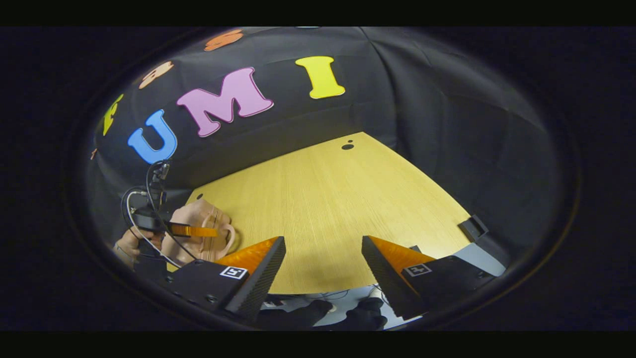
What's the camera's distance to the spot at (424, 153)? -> About 26.1 inches from the camera.
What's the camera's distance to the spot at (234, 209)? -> About 19.8 inches from the camera.
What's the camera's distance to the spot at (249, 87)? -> About 15.2 inches from the camera.
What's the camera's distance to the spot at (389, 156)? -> About 19.7 inches from the camera.
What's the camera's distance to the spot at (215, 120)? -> About 17.3 inches from the camera.
